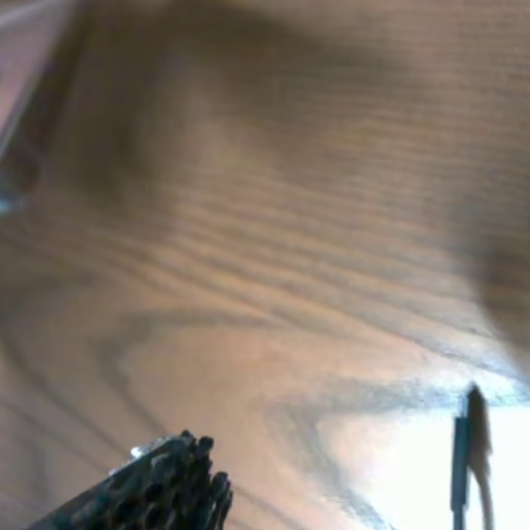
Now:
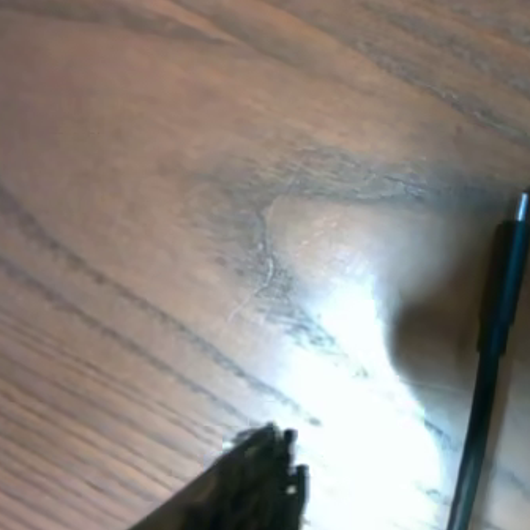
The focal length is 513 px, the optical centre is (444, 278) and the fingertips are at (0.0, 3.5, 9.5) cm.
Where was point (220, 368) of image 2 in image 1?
out of view
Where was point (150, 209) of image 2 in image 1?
[248, 432]
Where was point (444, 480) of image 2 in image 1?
out of view
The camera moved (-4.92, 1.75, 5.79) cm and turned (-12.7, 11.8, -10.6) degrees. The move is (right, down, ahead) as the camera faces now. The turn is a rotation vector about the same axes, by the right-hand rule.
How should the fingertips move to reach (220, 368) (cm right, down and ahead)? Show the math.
In image 1: out of view, so can't triangulate
Depth by eye ≈ 14.0 cm
Right of the camera = (x - centre x) × depth / focal length = (220 - 444) × 14.0 / 513 = -6.1 cm
Down from the camera = (y - centre y) × depth / focal length = (368 - 278) × 14.0 / 513 = 2.5 cm
From the fingertips = (right, down, depth) - fingertips = (-6.1, 2.5, 14.0) - (0.0, 3.5, 9.5) = (-6.1, -1.0, 4.5) cm
Would the fingertips close on that exact spot? no
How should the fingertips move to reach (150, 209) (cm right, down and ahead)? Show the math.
In image 1: (248, 432)
Lens distortion: small
With the camera's turn undone = (248, 432) rotated by (12.7, -11.8, 10.6) degrees = (107, 273)
Shift in y = 273 - 209 = 64 px
Pixels from centre = 273 - 278 = -5 px
Depth = (focal length × move down - pixels from centre × move ahead) / shift = (513 × 1.75 - (-5) × 5.79) / 64 = (897.75 - (-28.95)) / 64 = 926.7 / 64 = 14.5 cm
Right of the camera = (x - centre x) × depth / focal length = (150 - 444) × 14.5 / 513 = -8.3 cm
Down from the camera = (y - centre y) × depth / focal length = (209 - 278) × 14.5 / 513 = -2.0 cm
From the fingertips = (right, down, depth) - fingertips = (-8.3, -2.0, 14.5) - (0.0, 3.5, 9.5) = (-8.3, -5.5, 5.0) cm
Would the fingertips close on that exact spot? no
